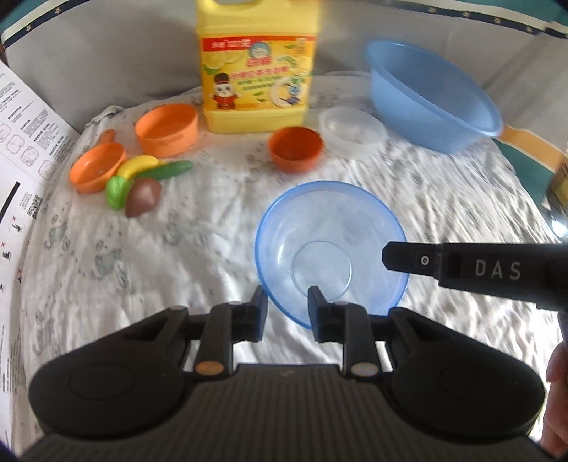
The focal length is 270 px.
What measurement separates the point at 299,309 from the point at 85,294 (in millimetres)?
229

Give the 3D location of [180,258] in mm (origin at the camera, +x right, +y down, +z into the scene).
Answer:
(-104, 30, 244)

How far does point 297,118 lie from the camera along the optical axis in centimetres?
35.8

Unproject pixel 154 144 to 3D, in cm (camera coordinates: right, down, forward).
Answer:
(-16.8, -10.6, 29.6)

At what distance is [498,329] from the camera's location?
21.3 cm

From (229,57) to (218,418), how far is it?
1.094 feet

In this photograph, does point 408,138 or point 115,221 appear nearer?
point 115,221

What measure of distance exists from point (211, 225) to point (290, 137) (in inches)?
5.83

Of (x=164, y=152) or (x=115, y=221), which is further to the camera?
(x=164, y=152)

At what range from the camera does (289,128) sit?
31.6cm

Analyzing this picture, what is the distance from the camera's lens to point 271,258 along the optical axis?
0.516 ft

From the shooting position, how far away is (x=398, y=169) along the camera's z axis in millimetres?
342

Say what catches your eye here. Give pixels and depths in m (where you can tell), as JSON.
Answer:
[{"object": "big blue basin", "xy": [433, 94], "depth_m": 0.451}, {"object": "clear white bowl", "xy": [351, 130]}, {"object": "yellow detergent jug", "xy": [257, 68], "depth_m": 0.281}, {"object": "clear blue bowl", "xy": [330, 245]}, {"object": "orange bowl", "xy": [296, 148], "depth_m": 0.322}, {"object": "orange scoop", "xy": [97, 165], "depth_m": 0.304}]

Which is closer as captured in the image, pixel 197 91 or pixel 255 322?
pixel 255 322

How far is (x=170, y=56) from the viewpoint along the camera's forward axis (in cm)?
36.4

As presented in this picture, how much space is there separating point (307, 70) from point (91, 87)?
42.6cm

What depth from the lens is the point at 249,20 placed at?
0.750 feet

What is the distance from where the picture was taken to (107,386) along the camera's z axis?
44 millimetres
